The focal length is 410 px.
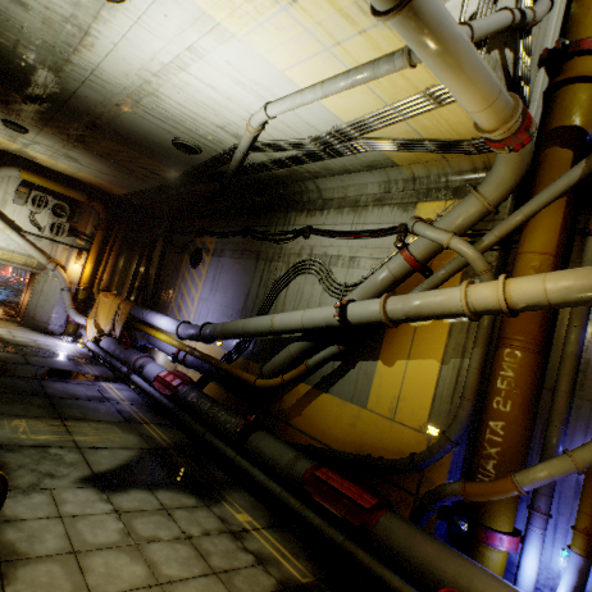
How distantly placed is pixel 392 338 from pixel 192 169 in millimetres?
7938

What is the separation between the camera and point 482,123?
5.83m

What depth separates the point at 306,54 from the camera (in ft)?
20.0

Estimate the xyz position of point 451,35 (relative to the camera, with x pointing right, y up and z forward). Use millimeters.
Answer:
(1723, 2912, 4600)

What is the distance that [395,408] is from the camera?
26.7 ft

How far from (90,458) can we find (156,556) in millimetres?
2831

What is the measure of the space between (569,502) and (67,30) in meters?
11.1

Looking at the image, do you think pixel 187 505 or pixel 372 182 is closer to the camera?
pixel 187 505

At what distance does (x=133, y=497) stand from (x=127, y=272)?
53.2ft

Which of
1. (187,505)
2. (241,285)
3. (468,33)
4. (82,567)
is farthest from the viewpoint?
(241,285)

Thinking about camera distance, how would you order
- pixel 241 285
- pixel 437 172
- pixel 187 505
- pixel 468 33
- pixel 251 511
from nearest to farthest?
pixel 468 33 → pixel 187 505 → pixel 251 511 → pixel 437 172 → pixel 241 285

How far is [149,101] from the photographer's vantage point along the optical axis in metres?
8.85

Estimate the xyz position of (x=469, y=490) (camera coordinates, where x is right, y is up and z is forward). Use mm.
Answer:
(2493, -2802, 6210)

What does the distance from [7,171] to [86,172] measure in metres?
3.25

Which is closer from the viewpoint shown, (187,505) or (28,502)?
(28,502)

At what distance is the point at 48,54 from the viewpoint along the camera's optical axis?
7.86 meters

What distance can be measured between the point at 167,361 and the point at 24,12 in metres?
11.2

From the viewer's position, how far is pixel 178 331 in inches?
495

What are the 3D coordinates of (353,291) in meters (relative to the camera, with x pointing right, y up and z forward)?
(1.17, 0.11, 8.70)

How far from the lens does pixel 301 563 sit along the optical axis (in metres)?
5.93

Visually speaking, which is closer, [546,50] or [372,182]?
[546,50]

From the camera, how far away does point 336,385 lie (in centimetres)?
927

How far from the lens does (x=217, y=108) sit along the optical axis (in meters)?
8.40
